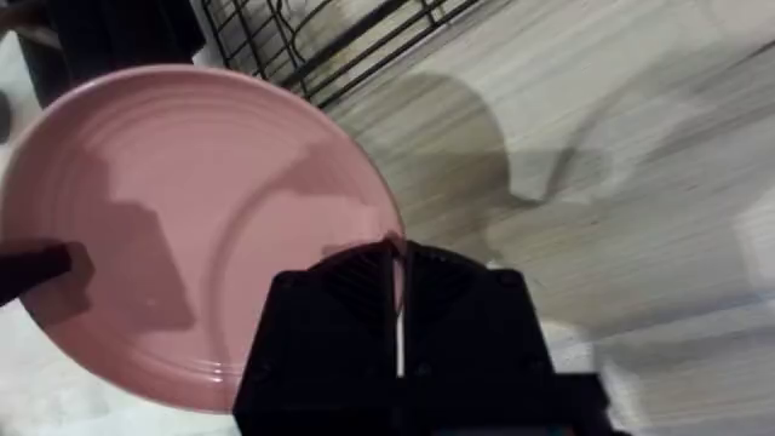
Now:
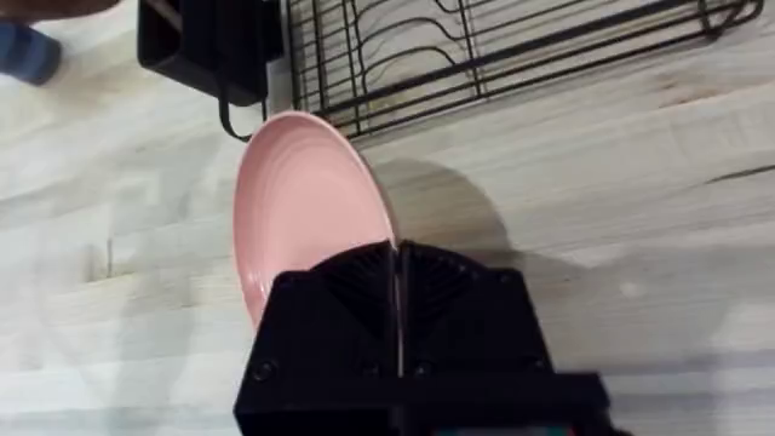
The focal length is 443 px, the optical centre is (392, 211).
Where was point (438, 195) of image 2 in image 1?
[424, 157]
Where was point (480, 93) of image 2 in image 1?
[435, 22]
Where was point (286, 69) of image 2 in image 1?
[217, 57]
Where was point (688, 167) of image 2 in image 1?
[723, 41]
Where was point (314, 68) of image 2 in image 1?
[245, 44]
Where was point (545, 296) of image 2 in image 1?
[574, 244]
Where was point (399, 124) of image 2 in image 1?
[357, 84]
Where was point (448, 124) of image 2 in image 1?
[411, 68]
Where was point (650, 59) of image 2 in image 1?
out of view
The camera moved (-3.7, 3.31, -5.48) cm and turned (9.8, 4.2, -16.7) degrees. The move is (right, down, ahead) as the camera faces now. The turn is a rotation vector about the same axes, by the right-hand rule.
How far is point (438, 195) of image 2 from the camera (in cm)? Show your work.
In image 1: (424, 157)
Lens distortion: small
Without the rotation = (424, 157) rotated by (-9.8, -4.2, 16.7) degrees = (395, 239)
Disparity in y = 239 - 195 = 44 px
Pixels from centre = 239 - 211 = 28 px
Depth = (focal length * move down - pixels from centre * move ahead) / disparity = (443 * 3.31 - 28 * (-5.48)) / 44 = (1466.33 - (-153.44)) / 44 = 1619.77 / 44 = 36.8 cm
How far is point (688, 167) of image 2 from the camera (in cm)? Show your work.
In image 1: (723, 41)
Lens distortion: small
Without the rotation = (723, 41) rotated by (-9.8, -4.2, 16.7) degrees = (687, 216)
Disparity in y = 216 - 167 = 49 px
Pixels from centre = 216 - 211 = 5 px
Depth = (focal length * move down - pixels from centre * move ahead) / disparity = (443 * 3.31 - 5 * (-5.48)) / 49 = (1466.33 - (-27.4)) / 49 = 1493.73 / 49 = 30.5 cm
